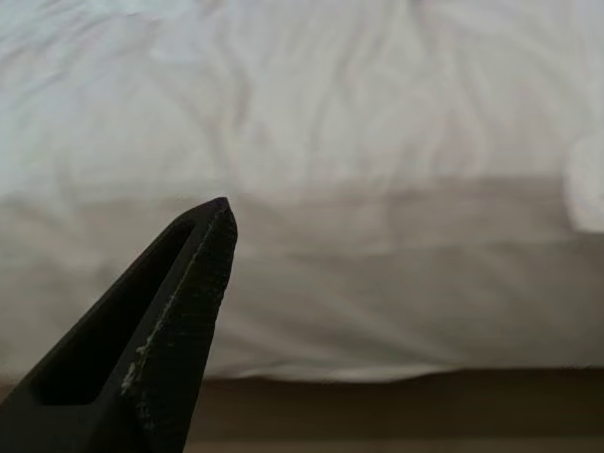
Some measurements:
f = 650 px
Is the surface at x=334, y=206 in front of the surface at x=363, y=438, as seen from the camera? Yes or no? Yes
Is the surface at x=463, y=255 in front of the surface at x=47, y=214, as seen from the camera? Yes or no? Yes
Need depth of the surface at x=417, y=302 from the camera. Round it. Around 21 in
